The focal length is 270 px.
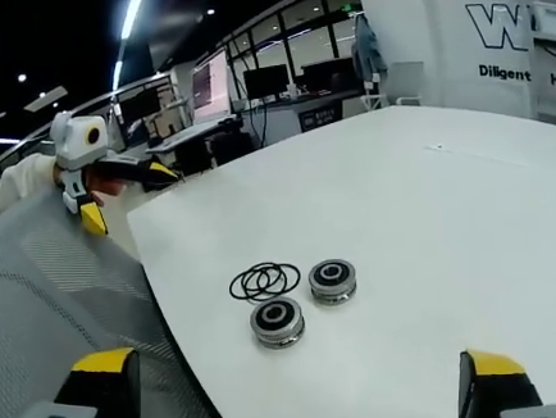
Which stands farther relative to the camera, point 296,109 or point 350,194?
point 296,109

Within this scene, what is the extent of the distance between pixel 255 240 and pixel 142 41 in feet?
15.34

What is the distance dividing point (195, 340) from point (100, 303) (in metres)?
0.11

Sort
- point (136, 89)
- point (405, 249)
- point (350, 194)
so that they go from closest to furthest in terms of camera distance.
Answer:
1. point (405, 249)
2. point (350, 194)
3. point (136, 89)

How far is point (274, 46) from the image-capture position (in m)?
4.22

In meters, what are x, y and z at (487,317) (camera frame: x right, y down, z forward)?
(0.161, 0.081, 0.151)

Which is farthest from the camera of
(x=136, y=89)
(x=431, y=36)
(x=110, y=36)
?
(x=136, y=89)

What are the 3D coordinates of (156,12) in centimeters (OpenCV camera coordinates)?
(-47.1, -76.1, 76.3)

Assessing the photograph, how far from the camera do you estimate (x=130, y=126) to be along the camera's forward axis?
354.5cm

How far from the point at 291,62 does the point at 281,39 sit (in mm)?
484

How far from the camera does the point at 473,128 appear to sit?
599 mm

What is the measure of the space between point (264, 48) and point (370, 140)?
4.69m

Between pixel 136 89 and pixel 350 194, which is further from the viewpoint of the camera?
pixel 136 89

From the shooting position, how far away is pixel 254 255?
313 millimetres

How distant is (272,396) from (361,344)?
0.07 meters

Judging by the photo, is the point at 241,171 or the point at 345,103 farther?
the point at 345,103

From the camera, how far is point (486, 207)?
27.6cm

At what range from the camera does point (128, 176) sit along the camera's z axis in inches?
14.22

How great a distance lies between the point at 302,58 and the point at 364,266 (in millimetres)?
4474

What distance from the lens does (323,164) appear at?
0.54 meters

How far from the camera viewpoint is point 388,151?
0.53 meters

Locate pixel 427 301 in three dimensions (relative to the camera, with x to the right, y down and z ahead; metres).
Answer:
(0.121, 0.074, 0.187)

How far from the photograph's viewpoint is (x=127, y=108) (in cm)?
324.4
